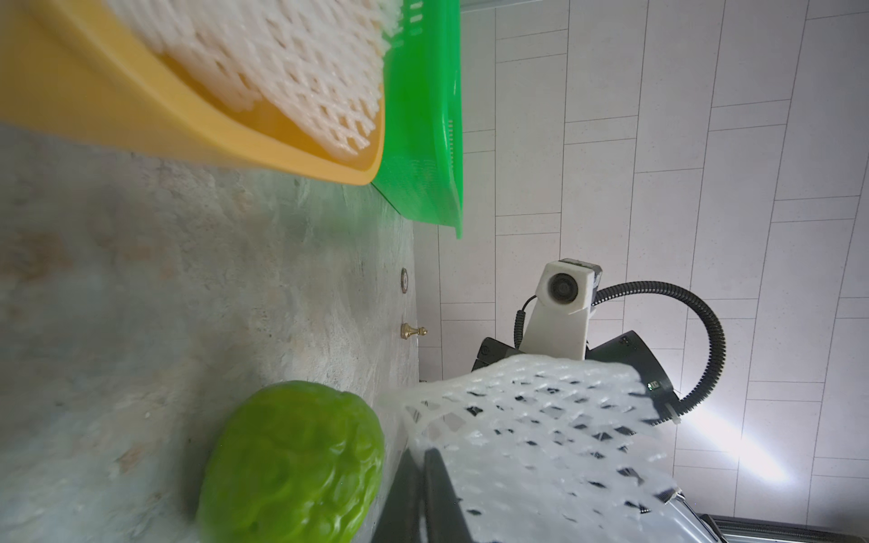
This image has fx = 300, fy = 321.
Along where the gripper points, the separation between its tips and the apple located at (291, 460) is 0.8cm.
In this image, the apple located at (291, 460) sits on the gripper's left.
